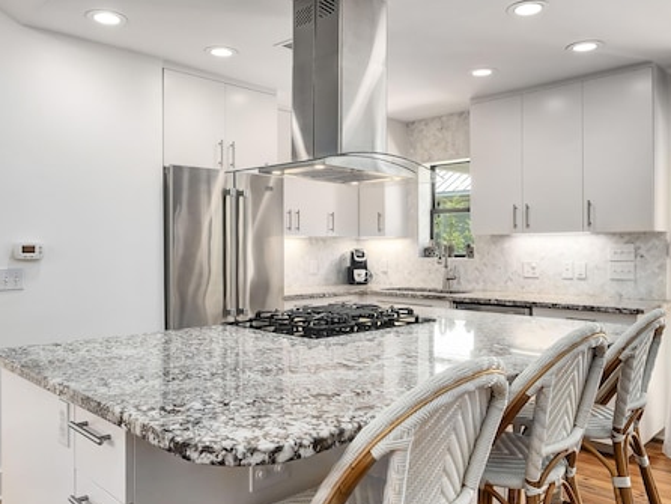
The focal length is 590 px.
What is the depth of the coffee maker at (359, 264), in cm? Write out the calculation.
Edge pixels: (358, 248), (358, 285)
True size ≈ 33.3 cm
Size in pixels = 285 − 248 = 37 px
Depth = focal length × true size ÷ size in pixels = 590 × 33.3 ÷ 37 = 531.0 cm
